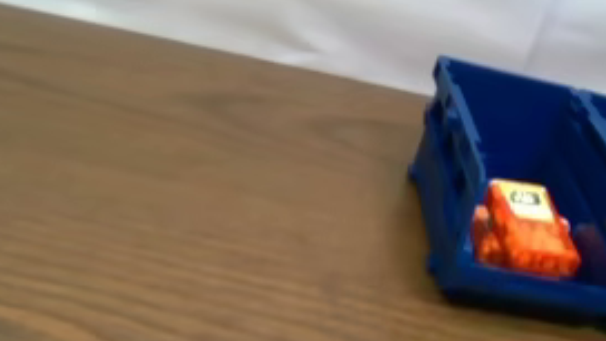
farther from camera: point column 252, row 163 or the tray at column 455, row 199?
point column 252, row 163
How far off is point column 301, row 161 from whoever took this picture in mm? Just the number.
495
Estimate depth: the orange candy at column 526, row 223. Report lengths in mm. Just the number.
395
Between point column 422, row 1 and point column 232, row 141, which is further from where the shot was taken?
point column 422, row 1
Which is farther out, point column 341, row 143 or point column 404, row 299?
point column 341, row 143
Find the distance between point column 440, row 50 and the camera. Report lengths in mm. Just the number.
629
